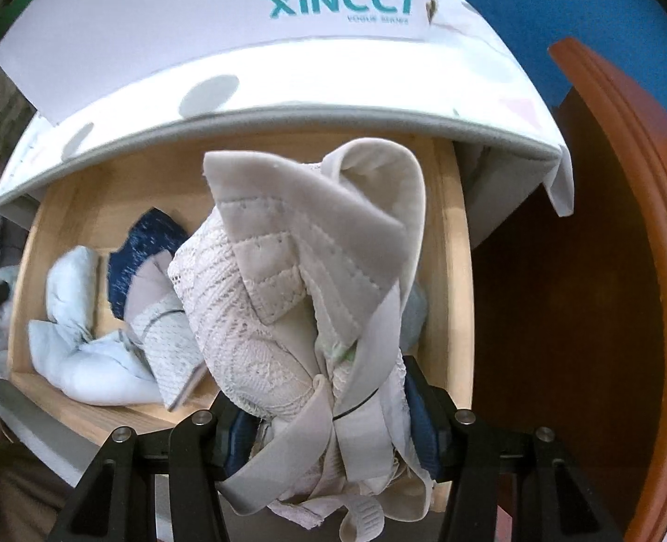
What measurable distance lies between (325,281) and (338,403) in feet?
0.12

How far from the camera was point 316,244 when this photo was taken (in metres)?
0.07

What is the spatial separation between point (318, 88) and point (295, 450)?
0.455ft

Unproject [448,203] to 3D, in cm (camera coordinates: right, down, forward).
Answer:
(7.1, -4.2, 16.5)

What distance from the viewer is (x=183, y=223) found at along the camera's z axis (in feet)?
0.85

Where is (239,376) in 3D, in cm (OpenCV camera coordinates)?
(-2.6, 2.9, 7.5)

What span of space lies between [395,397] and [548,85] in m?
0.63

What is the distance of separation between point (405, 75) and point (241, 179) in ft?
0.34

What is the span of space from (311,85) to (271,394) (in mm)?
125

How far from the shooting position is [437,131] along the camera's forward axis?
0.11 metres

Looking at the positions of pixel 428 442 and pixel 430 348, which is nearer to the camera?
pixel 428 442

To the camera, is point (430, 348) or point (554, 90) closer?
point (430, 348)

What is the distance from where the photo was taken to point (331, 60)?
0.380 feet

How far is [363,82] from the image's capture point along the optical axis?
11.1 cm

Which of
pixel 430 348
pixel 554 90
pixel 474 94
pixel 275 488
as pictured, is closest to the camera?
pixel 275 488

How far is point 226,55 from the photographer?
121mm

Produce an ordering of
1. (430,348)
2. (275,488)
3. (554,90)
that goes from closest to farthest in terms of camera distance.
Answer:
(275,488), (430,348), (554,90)

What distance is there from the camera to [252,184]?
6.5 centimetres

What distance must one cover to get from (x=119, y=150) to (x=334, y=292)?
15.2 centimetres

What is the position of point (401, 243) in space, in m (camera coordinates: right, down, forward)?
(0.016, -0.007, 0.067)

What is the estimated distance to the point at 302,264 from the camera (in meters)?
0.07

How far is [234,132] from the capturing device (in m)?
0.12

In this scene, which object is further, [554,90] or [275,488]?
[554,90]
